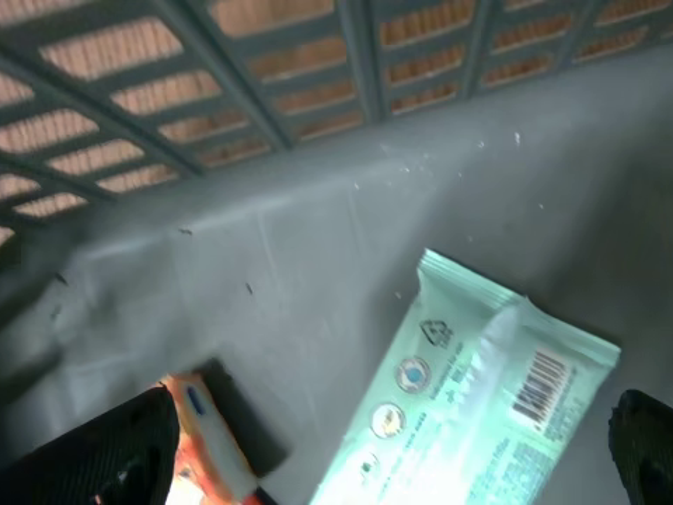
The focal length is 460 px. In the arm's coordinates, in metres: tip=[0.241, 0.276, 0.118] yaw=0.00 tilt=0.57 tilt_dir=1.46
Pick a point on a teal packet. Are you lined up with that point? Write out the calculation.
Teal packet: at (492, 372)
Where the gripper would land: (377, 356)
Gap right in the picture ≈ 0.048 m
Gap up in the picture ≈ -0.006 m
Picture right, in the arm's axes = (cos(yaw), sin(yaw)) = (cos(0.00), sin(0.00)) = (1.000, 0.000)
Picture up, in the arm's axes = (-sin(yaw), cos(yaw)) = (0.000, 1.000)
Move = gap right × picture right + gap up × picture up = 0.048 × (1.000, 0.000) + (-0.006) × (0.000, 1.000) = (0.048, -0.006) m
Target = tip + move = (0.241, 0.276) + (0.048, -0.006) = (0.289, 0.270) m
Length of the move = √(0.048² + (-0.006)²) = 0.048 m
Lined up (within 0.02 m)? 0.048 ≥ 0.02, so no
